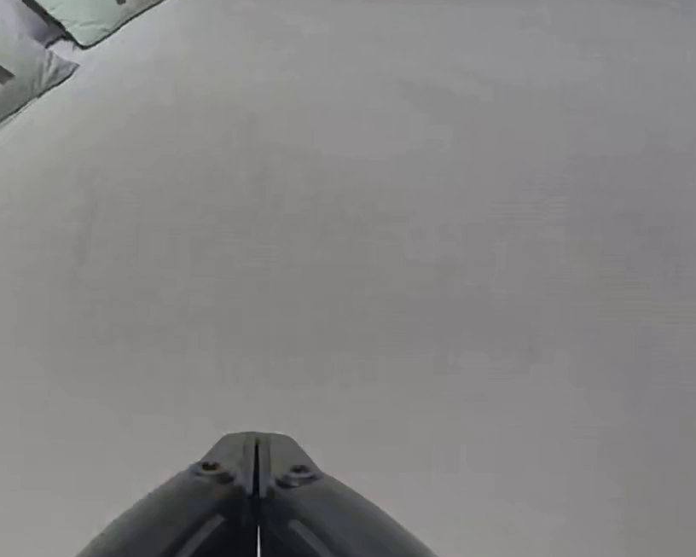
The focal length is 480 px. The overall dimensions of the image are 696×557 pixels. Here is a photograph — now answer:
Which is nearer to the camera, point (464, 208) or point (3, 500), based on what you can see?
point (3, 500)

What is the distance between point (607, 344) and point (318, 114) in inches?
11.98

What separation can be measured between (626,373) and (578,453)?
5.0cm

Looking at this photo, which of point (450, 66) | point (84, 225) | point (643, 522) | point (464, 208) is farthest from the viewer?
point (450, 66)

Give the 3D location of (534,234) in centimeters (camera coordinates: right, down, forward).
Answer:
(11.4, -2.5, 28.2)

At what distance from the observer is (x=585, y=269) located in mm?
258

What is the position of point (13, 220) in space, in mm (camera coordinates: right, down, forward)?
(-316, -50, 383)

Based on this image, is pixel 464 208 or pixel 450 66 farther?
pixel 450 66

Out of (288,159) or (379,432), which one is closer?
(379,432)

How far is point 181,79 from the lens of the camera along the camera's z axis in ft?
1.77

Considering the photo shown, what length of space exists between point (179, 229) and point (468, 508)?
0.860 ft

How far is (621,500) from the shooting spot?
0.17m

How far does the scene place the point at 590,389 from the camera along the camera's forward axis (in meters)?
0.21

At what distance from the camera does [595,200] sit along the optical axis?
29.3cm

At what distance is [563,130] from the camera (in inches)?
13.65

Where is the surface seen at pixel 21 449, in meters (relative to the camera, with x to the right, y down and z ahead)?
(-0.179, 0.103, 0.222)

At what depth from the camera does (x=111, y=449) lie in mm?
220

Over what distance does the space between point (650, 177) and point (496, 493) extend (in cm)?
24.1

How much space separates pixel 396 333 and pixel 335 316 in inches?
1.37

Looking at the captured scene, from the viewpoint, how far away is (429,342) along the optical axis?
0.24 m

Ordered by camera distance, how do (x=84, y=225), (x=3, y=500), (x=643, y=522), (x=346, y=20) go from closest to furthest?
(x=643, y=522)
(x=3, y=500)
(x=84, y=225)
(x=346, y=20)

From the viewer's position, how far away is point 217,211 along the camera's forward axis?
341 mm

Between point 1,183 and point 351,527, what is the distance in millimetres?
553
